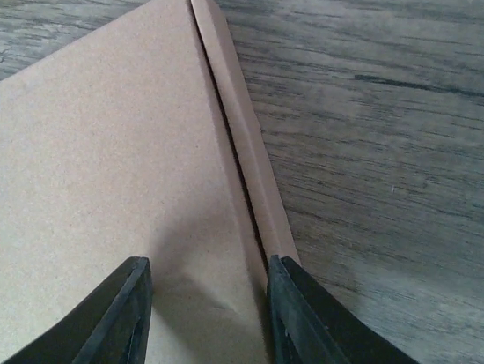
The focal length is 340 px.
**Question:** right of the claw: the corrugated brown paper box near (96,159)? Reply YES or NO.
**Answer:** NO.

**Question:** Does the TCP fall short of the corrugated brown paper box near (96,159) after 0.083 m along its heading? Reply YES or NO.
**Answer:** NO.

